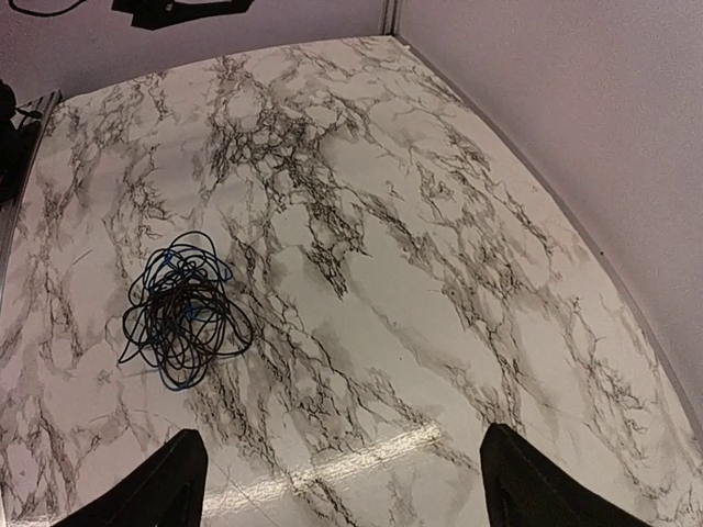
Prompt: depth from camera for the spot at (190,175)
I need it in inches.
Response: 17.0

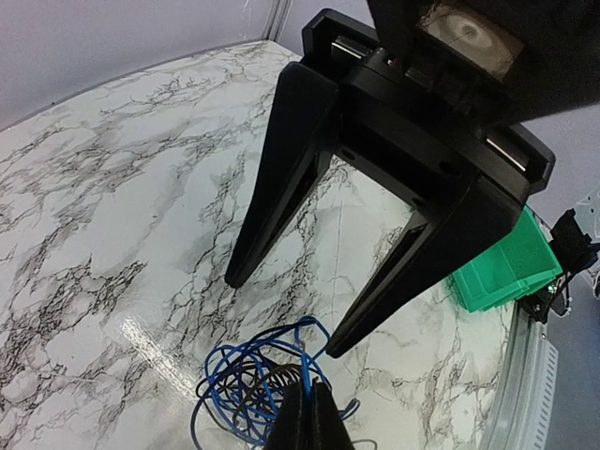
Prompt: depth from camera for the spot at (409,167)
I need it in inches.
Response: 5.1

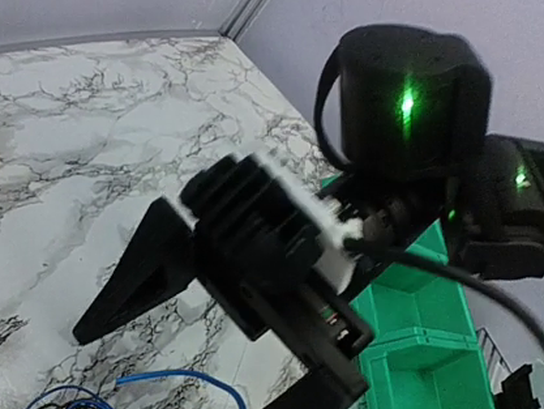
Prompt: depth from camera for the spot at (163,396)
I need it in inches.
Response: 12.9

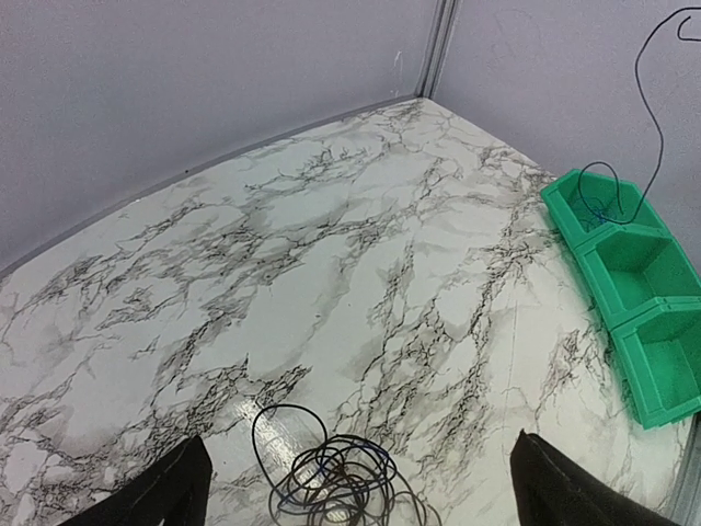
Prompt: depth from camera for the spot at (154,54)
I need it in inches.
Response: 13.3

